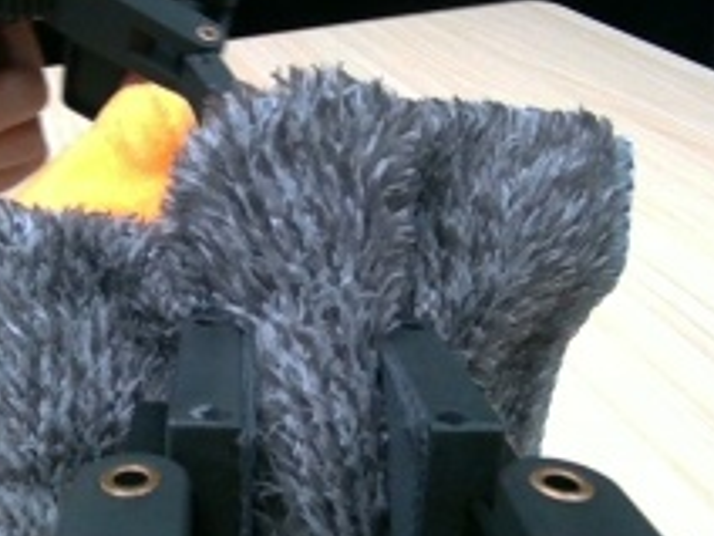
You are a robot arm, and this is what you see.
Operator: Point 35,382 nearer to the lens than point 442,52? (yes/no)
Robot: yes
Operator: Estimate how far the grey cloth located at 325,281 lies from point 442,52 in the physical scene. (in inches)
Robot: 20.4 in
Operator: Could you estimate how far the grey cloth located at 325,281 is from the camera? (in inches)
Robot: 3.5 in
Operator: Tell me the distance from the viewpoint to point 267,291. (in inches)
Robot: 3.5 in
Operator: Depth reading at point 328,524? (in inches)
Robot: 3.2 in
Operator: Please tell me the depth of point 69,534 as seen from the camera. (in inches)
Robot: 2.3 in
